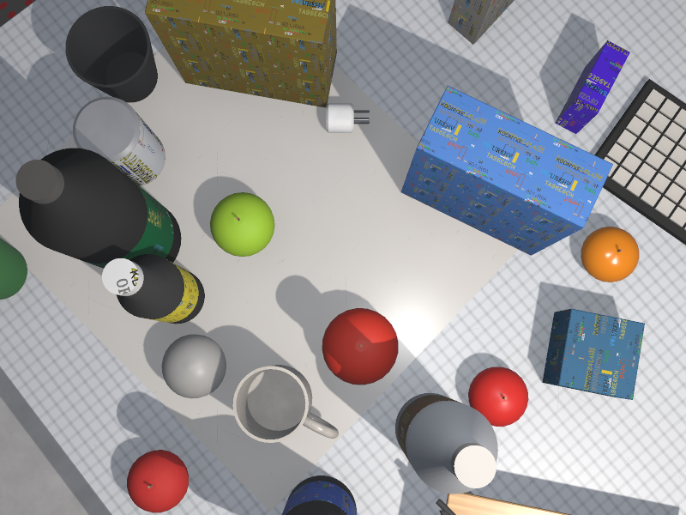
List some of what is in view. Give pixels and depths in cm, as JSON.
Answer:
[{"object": "box", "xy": [593, 353], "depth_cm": 81.8}, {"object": "mug", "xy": [277, 405], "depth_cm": 87.5}]

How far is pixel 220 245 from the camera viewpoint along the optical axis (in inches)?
33.65

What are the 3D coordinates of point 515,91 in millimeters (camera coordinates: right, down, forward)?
(196, -188, 921)

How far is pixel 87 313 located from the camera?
891 millimetres

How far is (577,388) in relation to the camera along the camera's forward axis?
814 millimetres

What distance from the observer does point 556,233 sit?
76.0 cm

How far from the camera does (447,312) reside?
89.1cm

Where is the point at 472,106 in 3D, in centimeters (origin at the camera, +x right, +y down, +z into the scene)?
(11.4, -13.3, 71.3)

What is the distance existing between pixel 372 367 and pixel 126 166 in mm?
320

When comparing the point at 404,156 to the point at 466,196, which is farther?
the point at 404,156

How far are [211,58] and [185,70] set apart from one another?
0.065 m

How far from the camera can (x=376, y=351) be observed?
815 millimetres

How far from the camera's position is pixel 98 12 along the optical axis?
0.840m

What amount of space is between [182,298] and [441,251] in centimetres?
29.3

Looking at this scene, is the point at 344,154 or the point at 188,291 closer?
the point at 188,291

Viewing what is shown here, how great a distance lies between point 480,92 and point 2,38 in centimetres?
55.0

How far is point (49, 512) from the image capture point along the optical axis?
4.763ft

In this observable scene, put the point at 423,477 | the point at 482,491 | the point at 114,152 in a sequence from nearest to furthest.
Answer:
the point at 423,477 → the point at 114,152 → the point at 482,491
